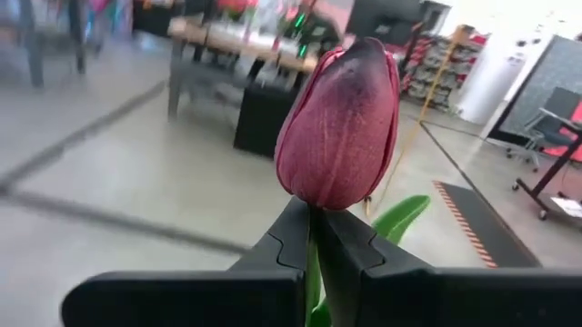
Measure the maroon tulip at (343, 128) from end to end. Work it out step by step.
Real size: about 5.2 cm
Edge pixels: (306, 200), (385, 51)
Size in pixels = sqrt((385 - 306)^2 + (200 - 51)^2) = 169 px
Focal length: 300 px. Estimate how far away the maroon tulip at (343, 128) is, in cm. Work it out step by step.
Distance from the camera = focal length * real size / size in pixels = 300 * 5.2 / 169 = 9.2 cm
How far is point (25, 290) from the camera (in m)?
1.22
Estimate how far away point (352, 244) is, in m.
0.07
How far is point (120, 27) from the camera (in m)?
4.42
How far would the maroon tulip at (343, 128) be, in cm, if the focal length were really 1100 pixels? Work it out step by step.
Distance from the camera = focal length * real size / size in pixels = 1100 * 5.2 / 169 = 33.8 cm
